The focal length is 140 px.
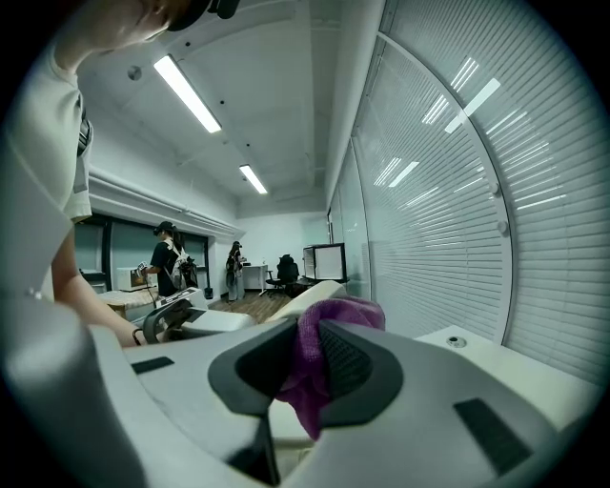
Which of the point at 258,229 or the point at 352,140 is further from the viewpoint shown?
the point at 258,229

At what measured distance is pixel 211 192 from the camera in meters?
3.329

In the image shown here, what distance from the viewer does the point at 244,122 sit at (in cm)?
197.0

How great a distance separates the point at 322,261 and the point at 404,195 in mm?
1211

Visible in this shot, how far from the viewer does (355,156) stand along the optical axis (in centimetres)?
137.0

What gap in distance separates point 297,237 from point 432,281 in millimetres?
4173

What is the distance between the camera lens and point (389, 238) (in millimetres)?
920

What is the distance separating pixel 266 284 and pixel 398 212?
4351 millimetres

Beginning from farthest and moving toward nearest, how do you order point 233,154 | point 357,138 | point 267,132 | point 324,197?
1. point 324,197
2. point 233,154
3. point 267,132
4. point 357,138

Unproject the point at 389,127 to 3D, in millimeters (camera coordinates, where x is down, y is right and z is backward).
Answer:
(-770, 516, -680)

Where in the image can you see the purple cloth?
(335, 315)

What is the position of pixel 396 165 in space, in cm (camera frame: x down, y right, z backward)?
(-49.6, 53.0, -70.8)

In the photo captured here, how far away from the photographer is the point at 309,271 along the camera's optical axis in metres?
2.057

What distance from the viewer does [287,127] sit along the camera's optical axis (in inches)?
89.04

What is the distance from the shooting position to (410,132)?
517 millimetres

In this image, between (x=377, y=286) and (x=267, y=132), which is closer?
(x=377, y=286)

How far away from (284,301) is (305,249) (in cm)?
192.4

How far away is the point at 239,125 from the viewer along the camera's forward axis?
2.003 meters
